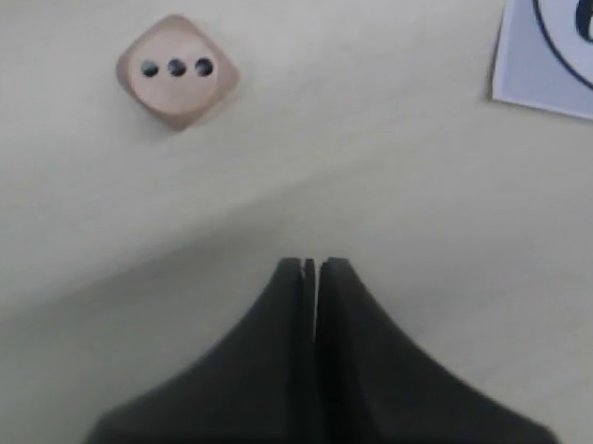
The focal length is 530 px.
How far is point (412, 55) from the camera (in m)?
0.201
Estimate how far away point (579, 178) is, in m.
0.216
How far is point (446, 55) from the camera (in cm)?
20.2
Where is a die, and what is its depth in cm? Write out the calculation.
Pixel: (176, 71)
Endpoints: (140, 36), (211, 107)
Size in pixels = sqrt((211 - 140)^2 + (107 - 36)^2) = 100 px
Physical size ≈ 3.0 cm
Depth = focal length * physical size / size in pixels = 530 * 3.0 / 100 = 15.9 cm
